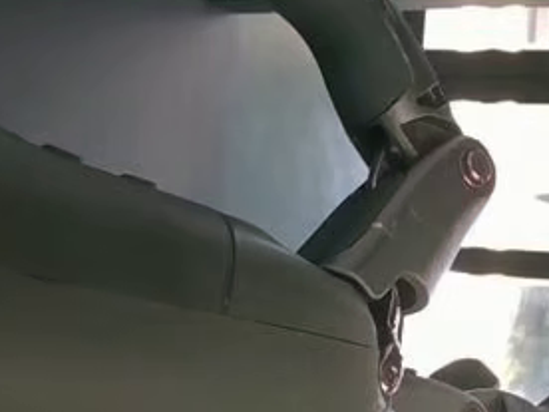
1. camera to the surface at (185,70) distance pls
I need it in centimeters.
51.1 centimeters.
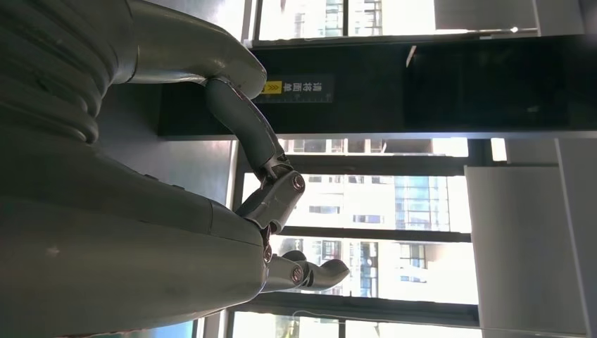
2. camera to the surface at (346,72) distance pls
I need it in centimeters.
43.2 centimeters.
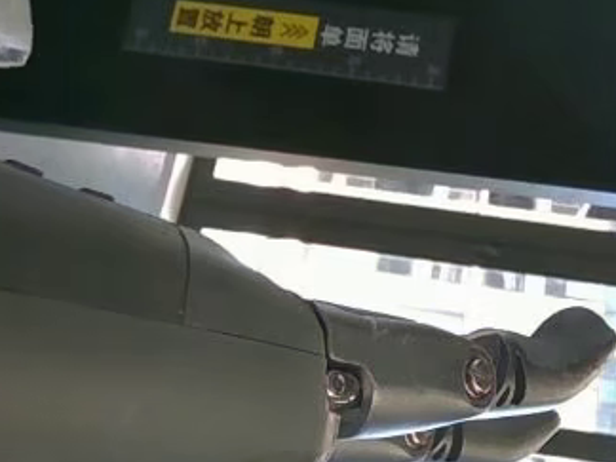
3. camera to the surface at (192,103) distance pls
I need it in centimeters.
47.3 centimeters.
